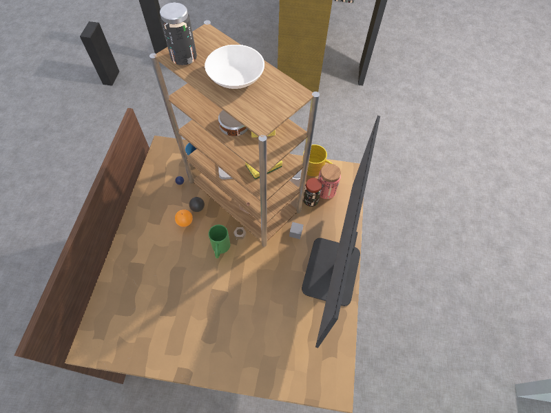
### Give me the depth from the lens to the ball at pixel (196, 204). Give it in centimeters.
141

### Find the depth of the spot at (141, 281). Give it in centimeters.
132

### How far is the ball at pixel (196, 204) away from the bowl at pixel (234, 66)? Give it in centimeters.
58

